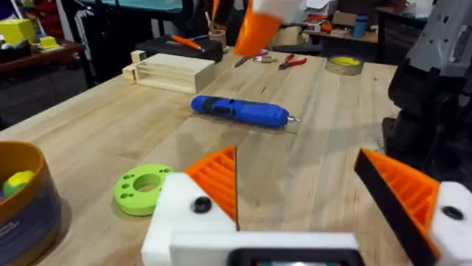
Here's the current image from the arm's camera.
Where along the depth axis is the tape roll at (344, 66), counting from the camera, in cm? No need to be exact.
76 cm.
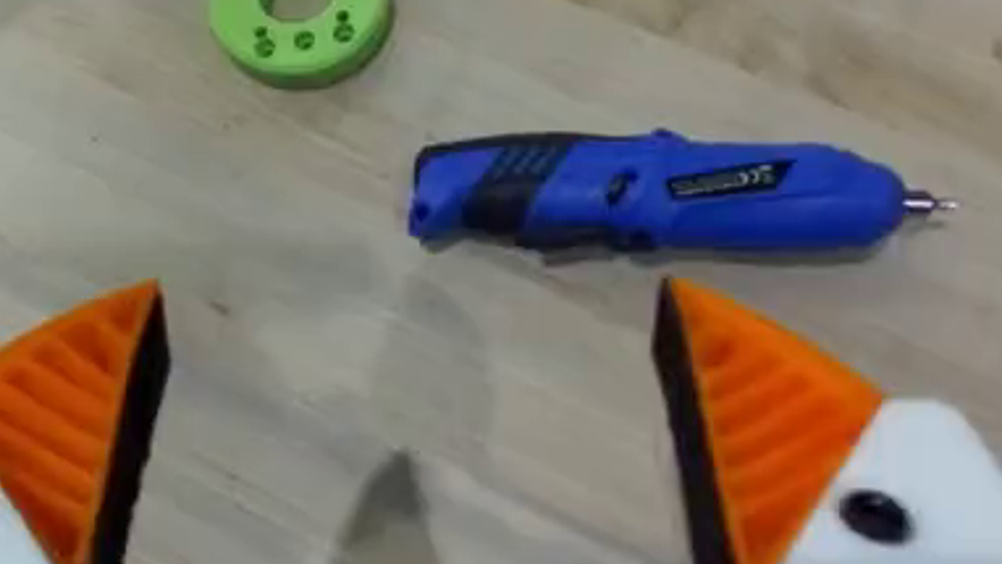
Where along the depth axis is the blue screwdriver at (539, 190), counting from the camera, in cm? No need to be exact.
40 cm.
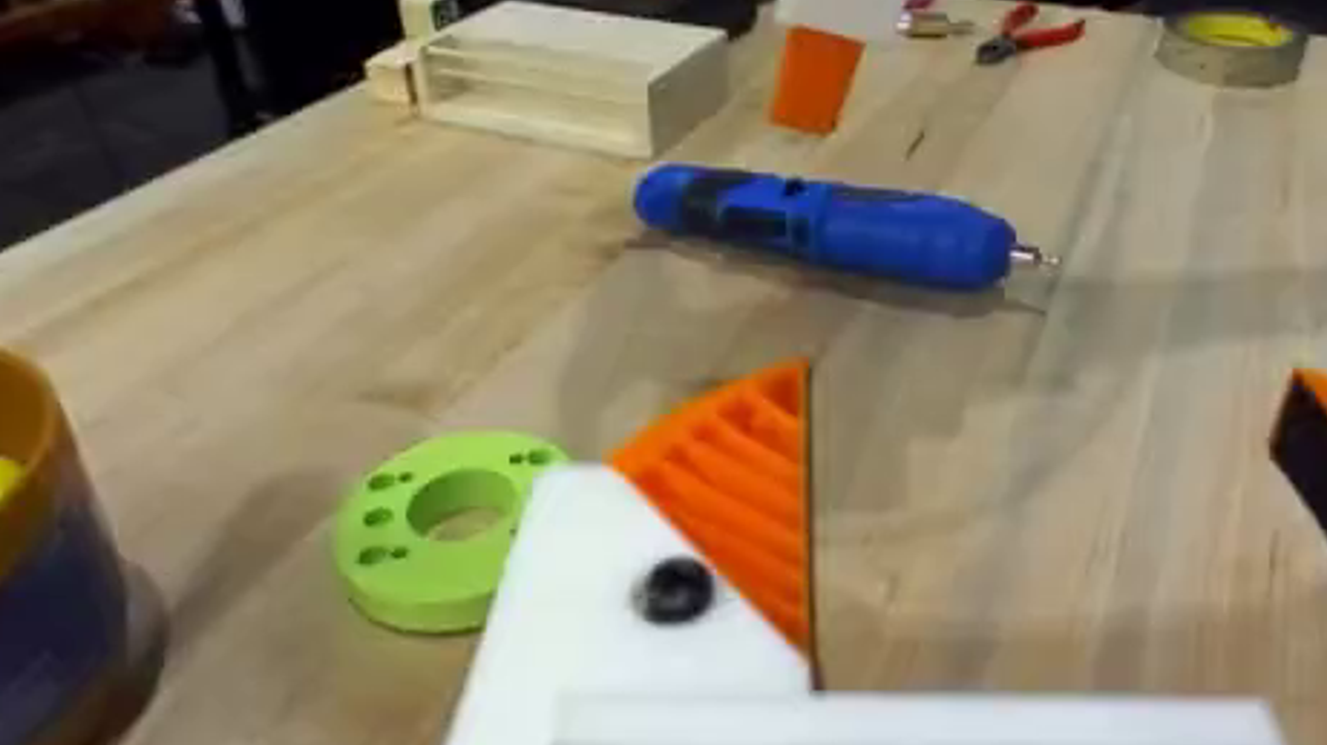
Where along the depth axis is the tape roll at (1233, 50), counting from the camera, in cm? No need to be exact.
76 cm.
